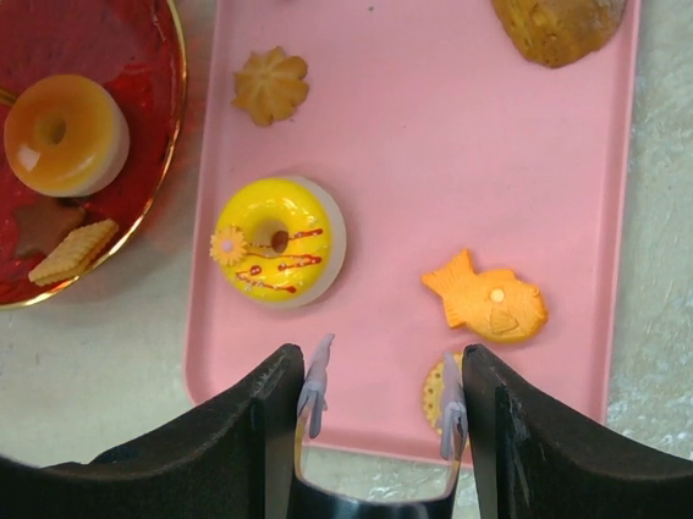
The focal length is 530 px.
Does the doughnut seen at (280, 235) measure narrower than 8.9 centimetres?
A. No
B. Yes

B. Yes

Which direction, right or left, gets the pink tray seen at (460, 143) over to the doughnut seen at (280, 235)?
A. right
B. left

B. left

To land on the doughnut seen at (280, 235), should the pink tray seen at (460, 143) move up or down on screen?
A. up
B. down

B. down

